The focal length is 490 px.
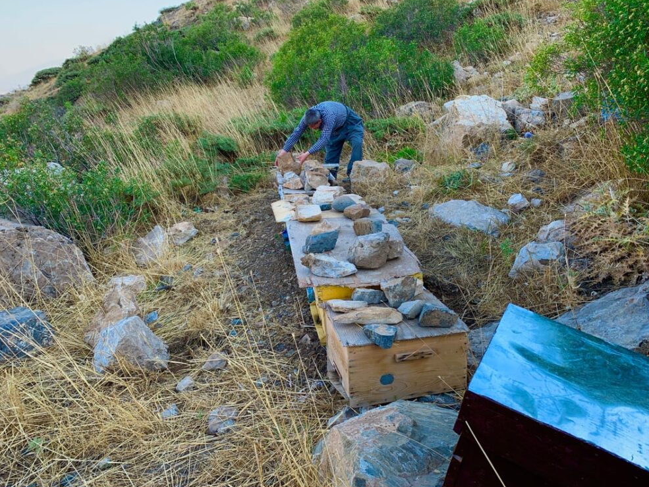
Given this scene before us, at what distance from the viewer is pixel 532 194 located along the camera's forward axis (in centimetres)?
462

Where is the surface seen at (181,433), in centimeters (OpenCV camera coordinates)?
(-80, 106, 276)

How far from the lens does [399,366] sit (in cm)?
258

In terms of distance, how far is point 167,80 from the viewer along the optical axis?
39.4ft

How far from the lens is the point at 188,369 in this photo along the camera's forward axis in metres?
3.35

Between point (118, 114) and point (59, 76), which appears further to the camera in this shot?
point (59, 76)

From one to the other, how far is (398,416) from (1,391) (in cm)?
253

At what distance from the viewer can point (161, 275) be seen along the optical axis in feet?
15.4

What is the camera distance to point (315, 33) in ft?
33.8

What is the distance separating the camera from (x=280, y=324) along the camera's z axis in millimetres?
3707

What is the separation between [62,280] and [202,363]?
2.03m

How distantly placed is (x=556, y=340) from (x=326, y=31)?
32.3 ft

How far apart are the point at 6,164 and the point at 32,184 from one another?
446mm

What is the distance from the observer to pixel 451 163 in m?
5.82

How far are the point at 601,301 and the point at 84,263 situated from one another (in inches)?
173

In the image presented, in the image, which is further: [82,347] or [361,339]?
[82,347]

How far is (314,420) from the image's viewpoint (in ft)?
8.70

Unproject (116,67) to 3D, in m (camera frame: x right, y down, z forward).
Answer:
(-5.17, -4.37, 12.24)

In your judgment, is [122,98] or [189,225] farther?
[122,98]

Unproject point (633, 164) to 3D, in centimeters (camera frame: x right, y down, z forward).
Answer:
(211, -54, 336)

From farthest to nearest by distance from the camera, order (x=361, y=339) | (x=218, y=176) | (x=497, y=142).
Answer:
(x=218, y=176) → (x=497, y=142) → (x=361, y=339)

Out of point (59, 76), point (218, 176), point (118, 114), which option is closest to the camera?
point (218, 176)

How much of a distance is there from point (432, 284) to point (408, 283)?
108 centimetres
